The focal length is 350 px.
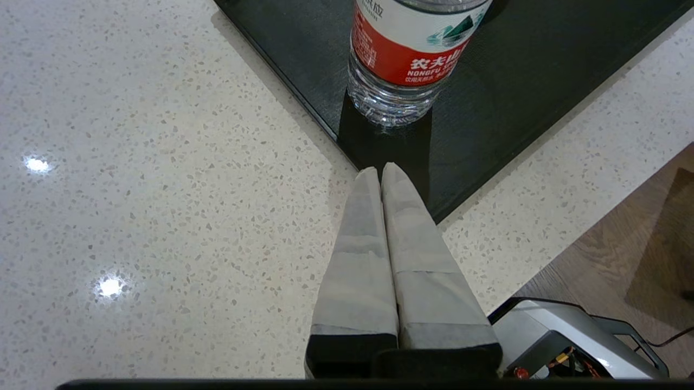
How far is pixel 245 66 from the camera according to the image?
0.270 meters

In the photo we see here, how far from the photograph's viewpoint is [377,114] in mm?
234

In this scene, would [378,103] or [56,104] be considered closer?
[378,103]

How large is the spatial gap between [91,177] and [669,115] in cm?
43.3

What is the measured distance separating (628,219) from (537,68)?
0.957m

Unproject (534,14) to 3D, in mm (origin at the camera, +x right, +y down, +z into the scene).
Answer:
(154, -152, 275)

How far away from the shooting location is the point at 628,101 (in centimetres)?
26.2

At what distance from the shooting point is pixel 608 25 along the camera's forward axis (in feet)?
0.890

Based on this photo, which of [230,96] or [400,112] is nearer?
[400,112]

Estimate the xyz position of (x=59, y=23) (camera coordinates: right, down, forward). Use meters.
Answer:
(-0.230, -0.146, 0.280)

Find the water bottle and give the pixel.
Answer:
(407, 59)

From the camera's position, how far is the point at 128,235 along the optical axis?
0.240 metres

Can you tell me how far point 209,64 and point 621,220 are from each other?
3.686 feet

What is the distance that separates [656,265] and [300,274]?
1.141m

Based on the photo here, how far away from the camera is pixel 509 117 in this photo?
0.255 m

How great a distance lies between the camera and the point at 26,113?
0.261 m

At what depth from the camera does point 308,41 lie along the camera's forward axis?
0.885 ft
